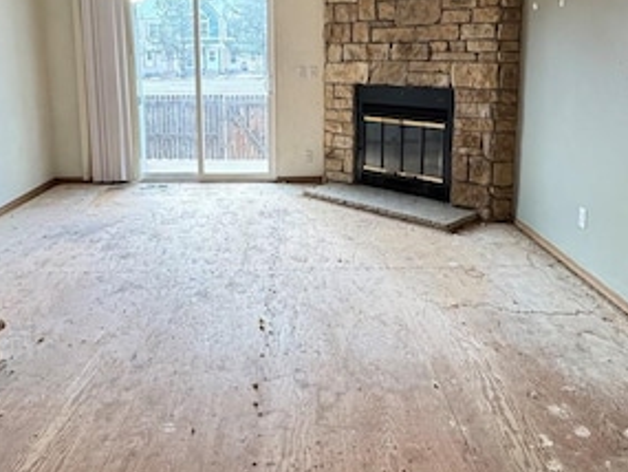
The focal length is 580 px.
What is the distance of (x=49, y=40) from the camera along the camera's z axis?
5.06 meters

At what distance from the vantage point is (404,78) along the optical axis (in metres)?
4.54

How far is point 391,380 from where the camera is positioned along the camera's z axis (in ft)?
7.66

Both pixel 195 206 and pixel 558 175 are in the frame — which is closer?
pixel 558 175

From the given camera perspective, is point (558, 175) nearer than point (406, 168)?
Yes

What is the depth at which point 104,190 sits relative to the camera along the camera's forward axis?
17.1 feet

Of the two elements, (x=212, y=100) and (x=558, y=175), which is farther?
(x=212, y=100)

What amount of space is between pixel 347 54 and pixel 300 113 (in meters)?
0.76

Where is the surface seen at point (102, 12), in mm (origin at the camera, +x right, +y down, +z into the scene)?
(-1894, -2019, 4903)

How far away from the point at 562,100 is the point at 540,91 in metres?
0.33

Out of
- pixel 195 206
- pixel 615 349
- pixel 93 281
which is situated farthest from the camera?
pixel 195 206

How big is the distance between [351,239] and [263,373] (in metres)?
1.73

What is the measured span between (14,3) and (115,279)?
2756mm

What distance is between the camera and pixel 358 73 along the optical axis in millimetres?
4837

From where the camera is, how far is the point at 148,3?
16.6 feet

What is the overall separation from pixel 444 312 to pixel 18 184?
3.71 meters

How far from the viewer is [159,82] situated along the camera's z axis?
529cm

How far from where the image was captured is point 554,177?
3.59m

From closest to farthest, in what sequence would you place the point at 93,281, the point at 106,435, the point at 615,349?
the point at 106,435
the point at 615,349
the point at 93,281

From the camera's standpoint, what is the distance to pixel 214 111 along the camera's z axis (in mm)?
5397

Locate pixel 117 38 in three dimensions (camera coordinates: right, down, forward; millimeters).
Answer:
(-1773, -1803, 4990)

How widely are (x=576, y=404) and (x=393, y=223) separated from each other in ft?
7.42

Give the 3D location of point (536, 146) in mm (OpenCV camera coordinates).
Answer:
(1486, -620, 3812)
